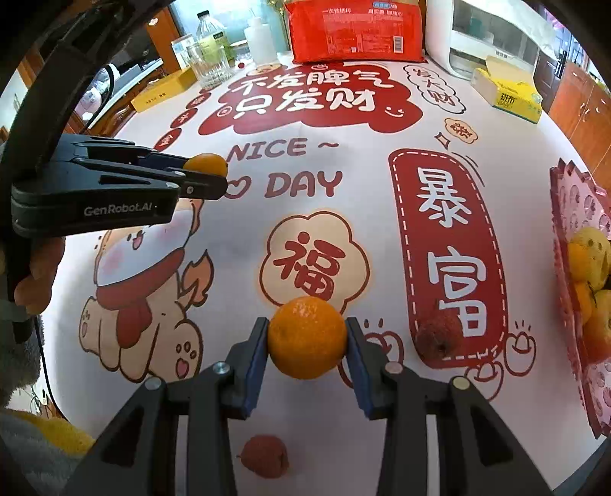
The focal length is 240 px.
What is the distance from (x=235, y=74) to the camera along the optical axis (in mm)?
382

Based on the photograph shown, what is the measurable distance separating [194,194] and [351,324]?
0.12 metres

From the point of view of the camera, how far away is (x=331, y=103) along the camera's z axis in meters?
0.26

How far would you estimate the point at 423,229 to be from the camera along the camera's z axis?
169mm

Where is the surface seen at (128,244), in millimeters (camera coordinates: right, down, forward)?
(-204, -21, 211)

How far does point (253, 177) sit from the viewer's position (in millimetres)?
216

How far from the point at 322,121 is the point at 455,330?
0.26 meters

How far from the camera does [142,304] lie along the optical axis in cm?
17.7

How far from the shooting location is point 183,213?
8.38 inches

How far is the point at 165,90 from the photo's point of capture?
1.257ft

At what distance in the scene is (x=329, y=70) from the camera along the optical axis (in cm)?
32.0

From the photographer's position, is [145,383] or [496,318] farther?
[496,318]

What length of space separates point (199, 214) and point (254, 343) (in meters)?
0.16

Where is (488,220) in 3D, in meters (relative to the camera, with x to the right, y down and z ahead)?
(0.167, -0.039, 0.164)

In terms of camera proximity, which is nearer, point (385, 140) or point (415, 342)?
point (415, 342)

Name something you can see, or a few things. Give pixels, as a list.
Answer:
- white appliance (450, 38)
- glass (207, 65)

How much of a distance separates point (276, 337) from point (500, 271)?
0.597 feet
